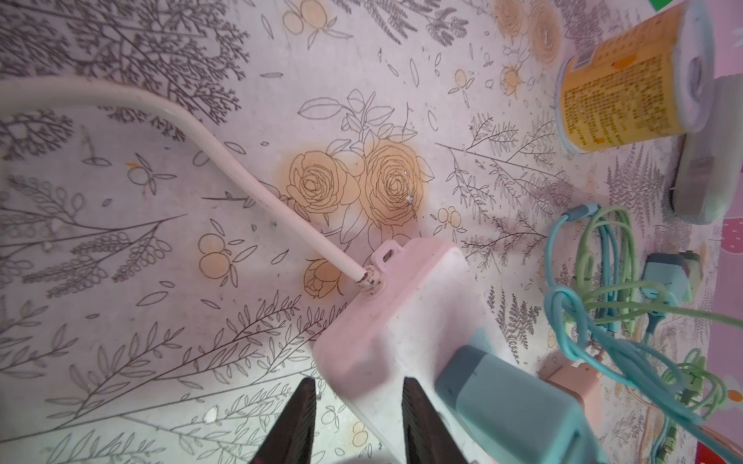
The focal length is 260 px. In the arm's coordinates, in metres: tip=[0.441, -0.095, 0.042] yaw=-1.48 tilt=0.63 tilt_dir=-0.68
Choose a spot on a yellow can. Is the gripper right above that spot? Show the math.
Yellow can: pixel (633, 92)
Spot straight below the gripper: (355, 390)
Error right in the picture ≈ 0.189 m
Error up in the picture ≈ 0.137 m
Picture right, in the arm's axes = (cos(yaw), sin(yaw)) = (cos(-1.48), sin(-1.48)) = (0.091, -0.996)
Picture up, in the arm's axes = (-sin(yaw), cos(yaw)) = (0.996, 0.091)
Move = error right × picture right + error up × picture up = 0.189 × (0.091, -0.996) + 0.137 × (0.996, 0.091) = (0.154, -0.176) m
New position = tip + move = (0.441, -0.095) + (0.154, -0.176) = (0.595, -0.271) m
Distance to move = √(0.154² + (-0.176)²) = 0.234 m
Lined up (within 0.02 m)? 0.234 ≥ 0.02, so no
